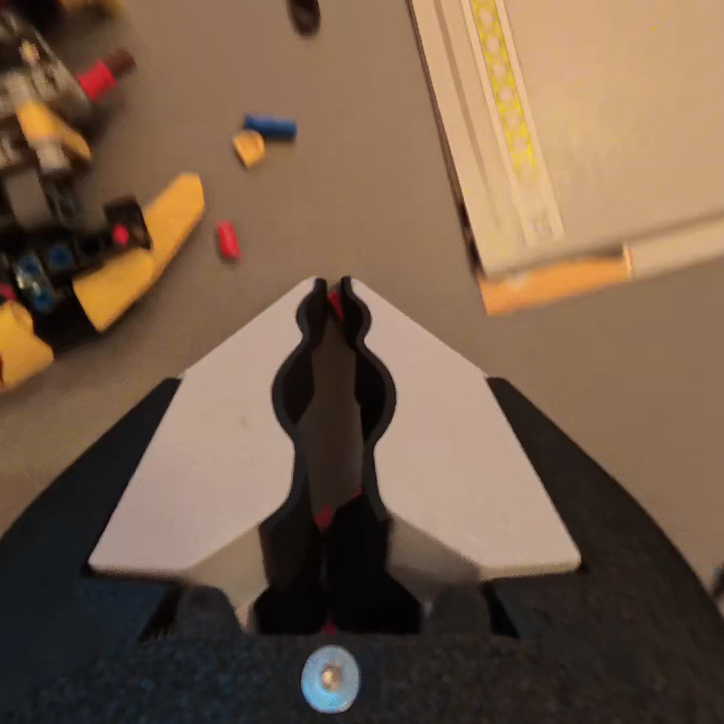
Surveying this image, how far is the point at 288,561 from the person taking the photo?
0.077m

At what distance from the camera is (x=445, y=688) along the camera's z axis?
0.051 meters

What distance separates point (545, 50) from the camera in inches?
6.02

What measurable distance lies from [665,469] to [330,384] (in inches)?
4.47

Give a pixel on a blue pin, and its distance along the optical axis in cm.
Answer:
[270, 125], 14.2 cm

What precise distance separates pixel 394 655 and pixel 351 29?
16.3 cm

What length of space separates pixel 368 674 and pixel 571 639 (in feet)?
0.079

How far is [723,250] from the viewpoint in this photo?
166mm

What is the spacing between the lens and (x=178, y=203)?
0.138 meters

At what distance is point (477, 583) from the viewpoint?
6.5 cm

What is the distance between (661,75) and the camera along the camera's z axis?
0.518ft

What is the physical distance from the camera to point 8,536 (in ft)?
0.219

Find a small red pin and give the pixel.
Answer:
(333, 302)

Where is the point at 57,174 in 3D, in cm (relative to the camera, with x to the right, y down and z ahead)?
(-7.8, -4.8, 12.0)

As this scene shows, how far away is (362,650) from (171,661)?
0.020 metres

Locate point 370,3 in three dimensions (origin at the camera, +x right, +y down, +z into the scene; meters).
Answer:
(0.002, -0.111, 0.147)
